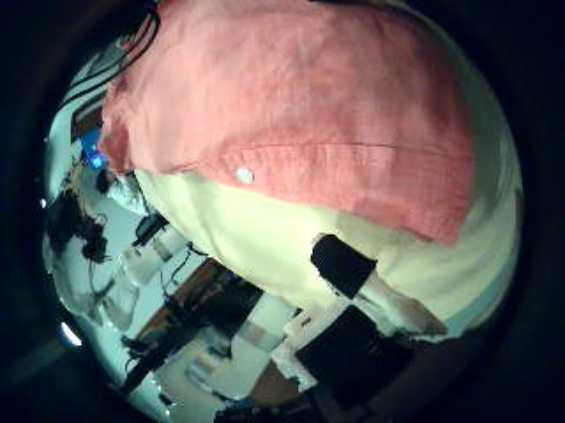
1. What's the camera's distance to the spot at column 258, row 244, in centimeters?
15.7 centimeters.
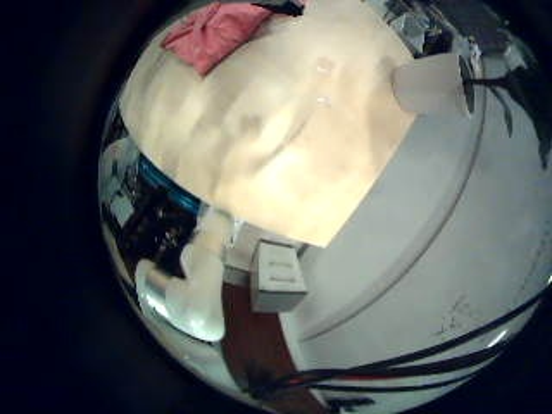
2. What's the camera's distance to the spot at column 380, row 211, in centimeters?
81.1 centimeters.
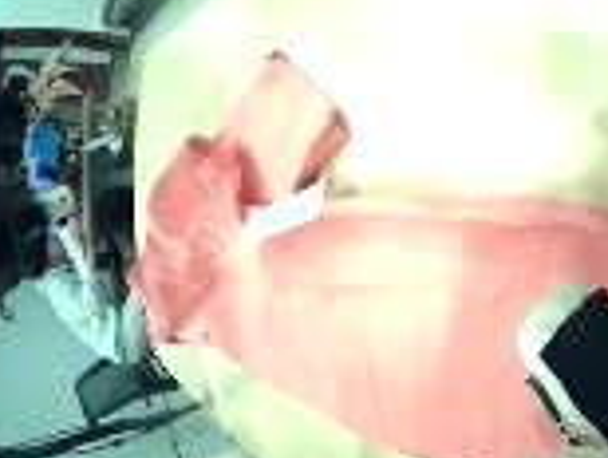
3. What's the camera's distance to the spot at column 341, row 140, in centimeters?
24.1 centimeters.
